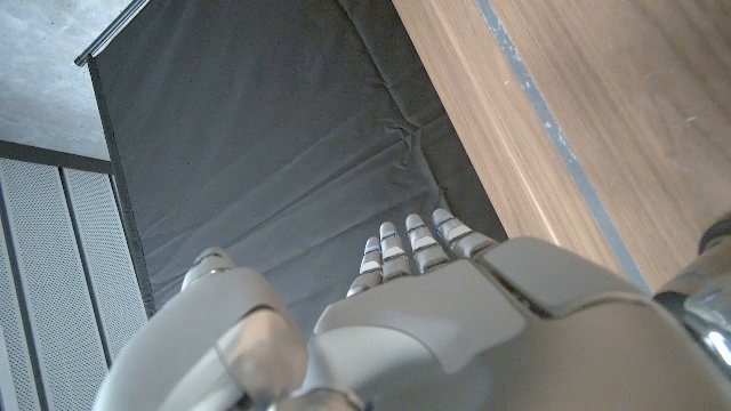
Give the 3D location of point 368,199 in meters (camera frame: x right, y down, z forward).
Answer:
(0.017, -0.025, 0.526)

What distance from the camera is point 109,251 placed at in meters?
1.089

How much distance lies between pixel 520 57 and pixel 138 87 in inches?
37.38

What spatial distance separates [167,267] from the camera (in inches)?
26.33

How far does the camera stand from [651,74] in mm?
130

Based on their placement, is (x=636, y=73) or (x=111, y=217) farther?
(x=111, y=217)

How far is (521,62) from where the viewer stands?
0.223m

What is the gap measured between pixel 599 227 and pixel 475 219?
0.848 feet

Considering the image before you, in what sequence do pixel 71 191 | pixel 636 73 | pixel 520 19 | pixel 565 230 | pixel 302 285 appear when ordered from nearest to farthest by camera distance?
pixel 636 73 → pixel 520 19 → pixel 565 230 → pixel 302 285 → pixel 71 191

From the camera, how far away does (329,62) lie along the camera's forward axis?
1.846ft

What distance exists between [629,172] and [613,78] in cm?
5.8

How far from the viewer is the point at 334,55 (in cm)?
56.0

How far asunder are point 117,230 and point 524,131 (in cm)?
151.4

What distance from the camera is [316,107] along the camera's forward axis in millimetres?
564

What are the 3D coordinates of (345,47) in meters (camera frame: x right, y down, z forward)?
(-0.032, -0.331, 0.554)

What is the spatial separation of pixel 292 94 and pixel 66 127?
1.053 metres

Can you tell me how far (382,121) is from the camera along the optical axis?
526 mm

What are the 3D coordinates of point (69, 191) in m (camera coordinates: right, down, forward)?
(-1.178, -0.078, 1.030)

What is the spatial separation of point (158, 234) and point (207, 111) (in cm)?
33.1

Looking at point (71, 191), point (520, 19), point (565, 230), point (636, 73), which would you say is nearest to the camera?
point (636, 73)

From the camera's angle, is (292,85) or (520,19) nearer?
(520,19)

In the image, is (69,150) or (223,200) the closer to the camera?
(223,200)

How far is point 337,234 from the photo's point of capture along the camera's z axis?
0.538 meters
